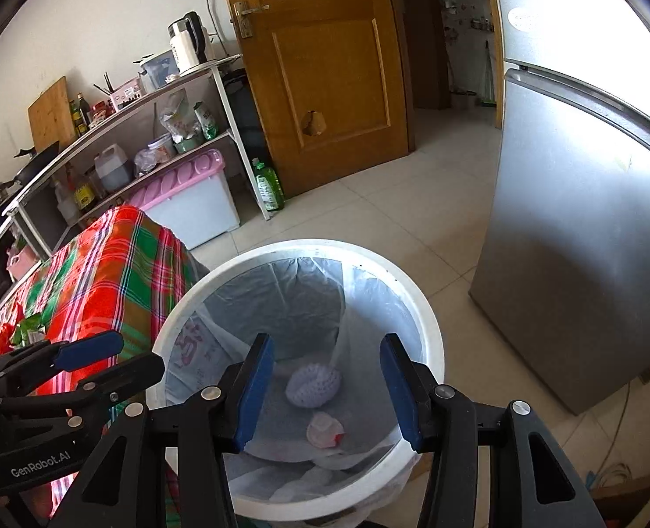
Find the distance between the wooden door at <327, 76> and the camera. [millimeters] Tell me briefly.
Along the camera's viewing axis, the wooden door at <327, 76> is 976mm out.
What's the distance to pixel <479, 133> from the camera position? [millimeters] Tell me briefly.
In this image, the depth of pixel <479, 133> is roughly 1620mm.
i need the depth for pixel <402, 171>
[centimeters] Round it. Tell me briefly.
Relative to the camera, pixel <402, 171> sits at a depth of 129cm.
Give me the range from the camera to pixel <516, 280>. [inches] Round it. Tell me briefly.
Along the camera's viewing axis, pixel <516, 280> is 19in out.
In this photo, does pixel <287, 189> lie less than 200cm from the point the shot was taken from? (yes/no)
yes
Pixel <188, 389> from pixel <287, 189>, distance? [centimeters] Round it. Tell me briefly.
The 3D distance between pixel <188, 389> and pixel <287, 189> comes to 112cm.
